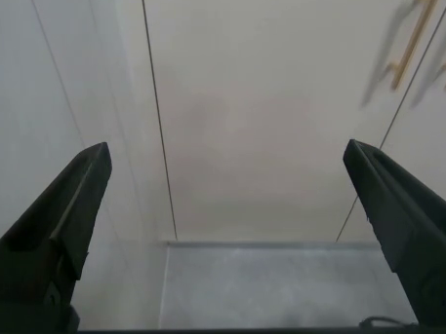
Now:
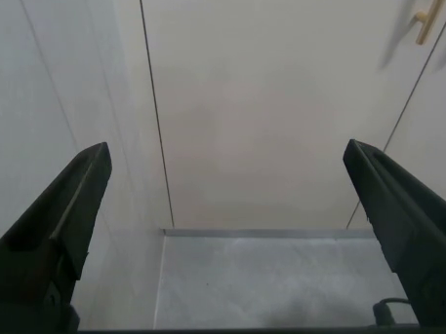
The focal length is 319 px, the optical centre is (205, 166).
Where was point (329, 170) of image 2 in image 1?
[319, 192]
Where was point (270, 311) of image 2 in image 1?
[266, 319]
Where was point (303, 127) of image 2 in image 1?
[293, 155]
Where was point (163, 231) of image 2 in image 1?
[167, 243]
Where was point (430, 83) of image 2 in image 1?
[407, 118]
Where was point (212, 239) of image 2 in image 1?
[212, 250]
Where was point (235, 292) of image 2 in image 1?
[234, 301]
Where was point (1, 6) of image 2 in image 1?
[51, 103]
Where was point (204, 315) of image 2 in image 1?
[205, 323]
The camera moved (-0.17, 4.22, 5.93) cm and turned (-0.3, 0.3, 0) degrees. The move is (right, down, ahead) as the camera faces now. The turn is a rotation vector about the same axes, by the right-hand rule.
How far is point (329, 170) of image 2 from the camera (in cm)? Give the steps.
In image 1: (319, 192)
Lens distortion: small
With the camera's turn undone = (319, 192) rotated by (0.3, -0.3, 0) degrees = (317, 190)
Shift in y = 190 − 170 = 20 px
Pixels from centre = 190 − 166 = 24 px
Depth = (focal length × move down − pixels from centre × move ahead) / shift = (319 × 4.22 − 24 × 5.93) / 20 = (1346.18 − 142.32) / 20 = 1203.86 / 20 = 60.2 cm
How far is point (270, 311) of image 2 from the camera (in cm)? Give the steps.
In image 1: (266, 319)
Lens distortion: small
With the camera's turn undone = (266, 319) rotated by (0.3, -0.3, 0) degrees = (264, 317)
Shift in x = 264 − 270 = -6 px, too small to triangulate
Estimated depth ≈ 70.1 cm
